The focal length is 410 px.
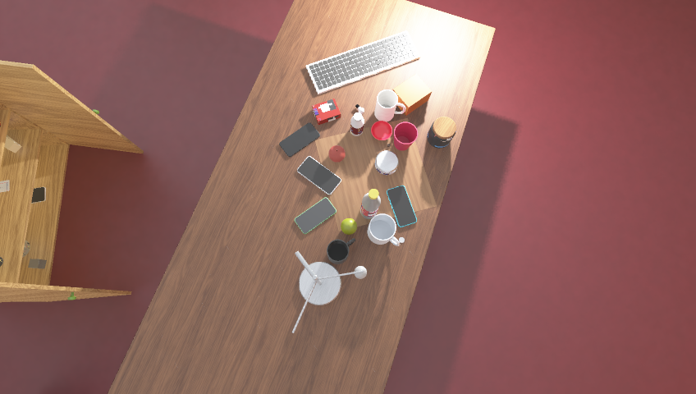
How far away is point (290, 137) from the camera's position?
4.929 feet

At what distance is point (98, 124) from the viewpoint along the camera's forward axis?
1784mm

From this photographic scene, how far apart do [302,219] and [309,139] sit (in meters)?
0.302

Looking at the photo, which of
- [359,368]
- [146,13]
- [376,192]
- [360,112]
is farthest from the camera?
[146,13]

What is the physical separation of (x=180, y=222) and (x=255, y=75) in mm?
894

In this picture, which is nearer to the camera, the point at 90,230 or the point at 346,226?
the point at 346,226

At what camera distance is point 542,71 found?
90.20 inches

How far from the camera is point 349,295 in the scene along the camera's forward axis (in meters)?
1.366

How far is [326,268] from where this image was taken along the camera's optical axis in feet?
4.509

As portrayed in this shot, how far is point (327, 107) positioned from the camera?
1.513 metres

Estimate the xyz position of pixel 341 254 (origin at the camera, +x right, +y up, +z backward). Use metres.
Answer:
(-0.021, -0.199, -1.397)

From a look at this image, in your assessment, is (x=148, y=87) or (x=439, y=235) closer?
(x=439, y=235)

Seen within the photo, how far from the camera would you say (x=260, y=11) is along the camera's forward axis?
2.360 metres

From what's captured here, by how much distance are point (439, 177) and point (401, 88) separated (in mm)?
358

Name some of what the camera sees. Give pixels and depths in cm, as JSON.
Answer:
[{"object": "jar", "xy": [441, 132], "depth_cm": 142.2}, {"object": "phone", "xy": [401, 206], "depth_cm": 144.1}, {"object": "mug", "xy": [387, 101], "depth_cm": 152.2}, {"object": "bottle", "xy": [370, 204], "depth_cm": 127.7}]

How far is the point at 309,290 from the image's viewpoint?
4.443ft

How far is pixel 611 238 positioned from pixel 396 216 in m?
1.317

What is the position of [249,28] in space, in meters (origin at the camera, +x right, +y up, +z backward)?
(-0.564, 0.970, -2.330)
